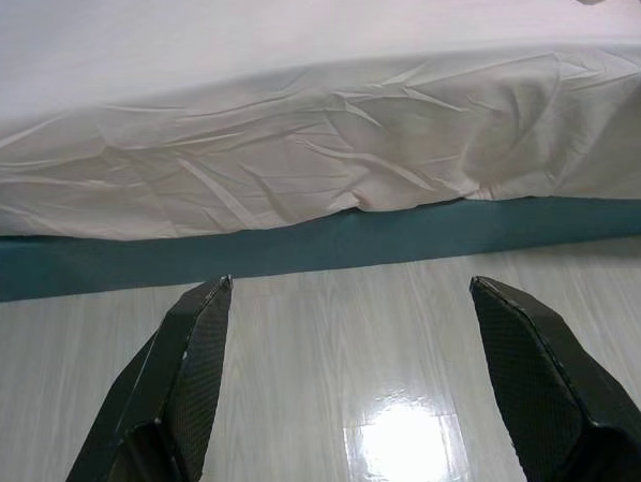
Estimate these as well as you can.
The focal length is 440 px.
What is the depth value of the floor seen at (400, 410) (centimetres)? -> 71.8 centimetres.
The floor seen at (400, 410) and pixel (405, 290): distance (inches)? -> 8.3 inches.
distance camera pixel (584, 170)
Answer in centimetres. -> 60.7 centimetres.
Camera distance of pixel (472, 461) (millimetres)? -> 684 millimetres.
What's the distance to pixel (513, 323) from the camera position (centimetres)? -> 8.9 centimetres.
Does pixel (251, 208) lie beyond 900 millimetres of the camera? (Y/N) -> N.
